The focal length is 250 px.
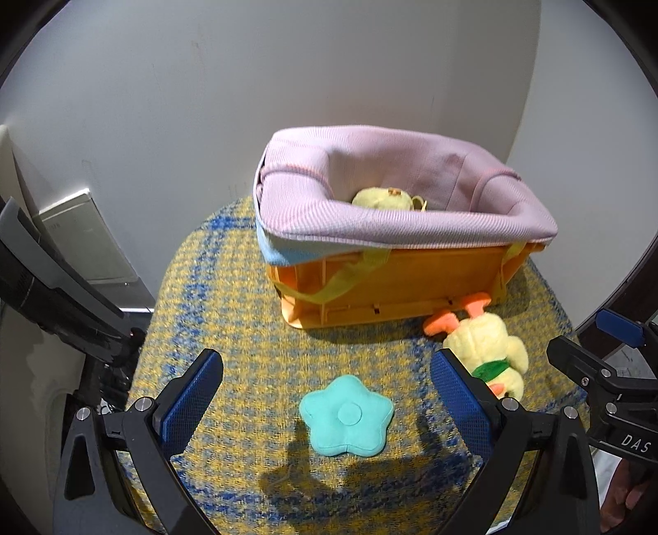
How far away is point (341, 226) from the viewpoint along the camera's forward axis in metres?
0.153

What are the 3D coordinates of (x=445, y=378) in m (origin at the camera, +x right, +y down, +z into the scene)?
(0.051, 0.043, 0.096)

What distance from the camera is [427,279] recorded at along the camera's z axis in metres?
0.230

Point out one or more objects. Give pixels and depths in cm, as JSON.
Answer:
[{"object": "teal star", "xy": [346, 416], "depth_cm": 19.2}, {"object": "yellow plush", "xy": [380, 198], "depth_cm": 27.3}, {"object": "duck", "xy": [485, 354], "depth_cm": 19.6}, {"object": "orange basket", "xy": [394, 284], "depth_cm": 23.4}, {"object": "pink fabric liner", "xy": [411, 222], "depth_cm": 15.6}]

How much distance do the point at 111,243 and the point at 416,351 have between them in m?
0.700

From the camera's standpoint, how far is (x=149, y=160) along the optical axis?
0.333 m

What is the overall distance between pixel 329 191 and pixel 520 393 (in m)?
0.261

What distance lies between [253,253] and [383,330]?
0.193 meters

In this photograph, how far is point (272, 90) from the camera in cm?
28.0

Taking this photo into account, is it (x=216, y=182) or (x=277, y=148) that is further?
(x=216, y=182)

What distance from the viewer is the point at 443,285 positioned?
0.242 meters

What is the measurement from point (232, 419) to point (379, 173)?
0.313 meters

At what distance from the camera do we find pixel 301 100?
11.65 inches

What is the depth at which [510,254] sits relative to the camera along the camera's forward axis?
19.3 centimetres

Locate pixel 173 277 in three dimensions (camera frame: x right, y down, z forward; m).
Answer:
(-0.208, -0.002, 0.295)

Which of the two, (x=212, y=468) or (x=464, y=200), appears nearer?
(x=212, y=468)

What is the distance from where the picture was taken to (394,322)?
0.272 metres

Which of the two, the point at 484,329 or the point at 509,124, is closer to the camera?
the point at 484,329
